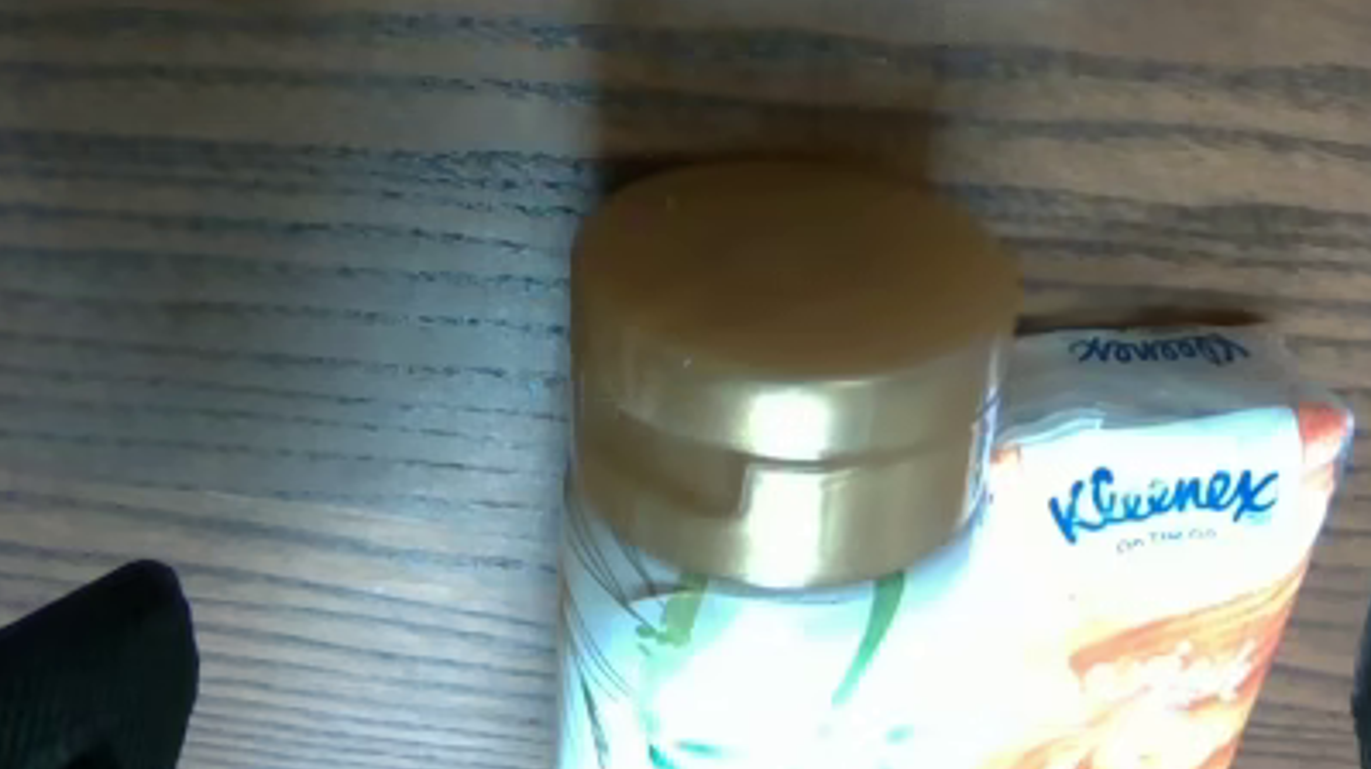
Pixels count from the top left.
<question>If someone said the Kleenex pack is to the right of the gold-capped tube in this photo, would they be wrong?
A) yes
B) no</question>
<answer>B</answer>
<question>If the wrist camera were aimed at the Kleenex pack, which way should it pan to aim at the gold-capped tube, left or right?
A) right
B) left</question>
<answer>B</answer>
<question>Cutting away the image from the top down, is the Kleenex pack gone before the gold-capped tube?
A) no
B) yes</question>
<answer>A</answer>
